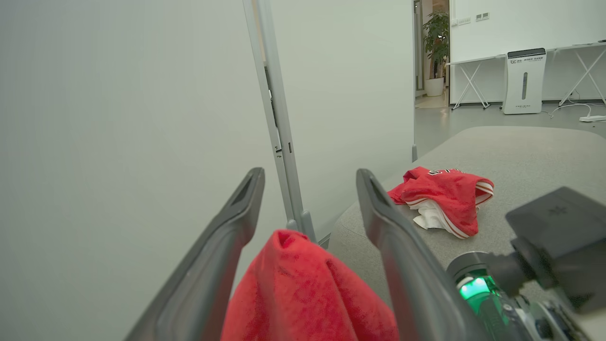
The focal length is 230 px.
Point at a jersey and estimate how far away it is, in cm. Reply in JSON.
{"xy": [444, 196], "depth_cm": 43.8}
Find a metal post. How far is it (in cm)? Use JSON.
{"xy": [279, 122], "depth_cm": 73.2}
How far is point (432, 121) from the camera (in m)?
3.270
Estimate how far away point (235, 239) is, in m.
0.073
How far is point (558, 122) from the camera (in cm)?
233.5
